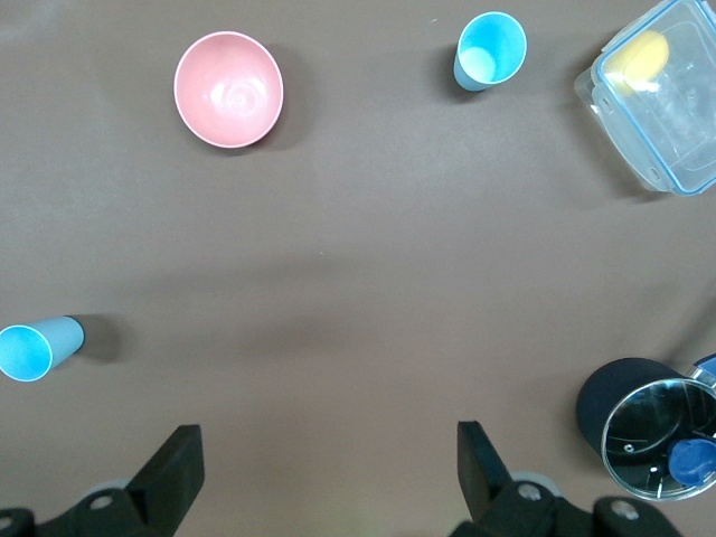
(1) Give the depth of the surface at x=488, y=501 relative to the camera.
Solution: 11 centimetres
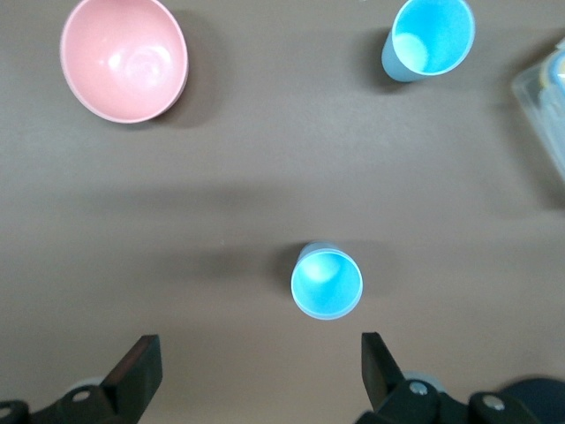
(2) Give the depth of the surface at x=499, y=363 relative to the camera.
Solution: 46 centimetres
